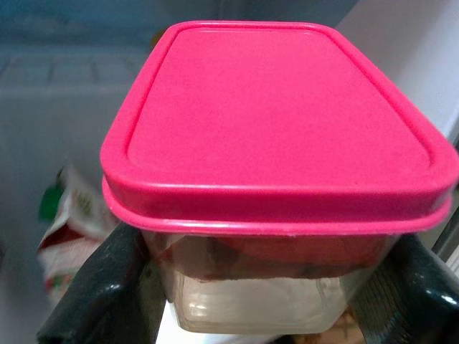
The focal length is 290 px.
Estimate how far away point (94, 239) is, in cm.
23.8
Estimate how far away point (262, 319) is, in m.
0.088
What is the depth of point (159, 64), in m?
0.085
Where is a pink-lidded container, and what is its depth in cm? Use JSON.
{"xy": [270, 163], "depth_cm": 5.5}
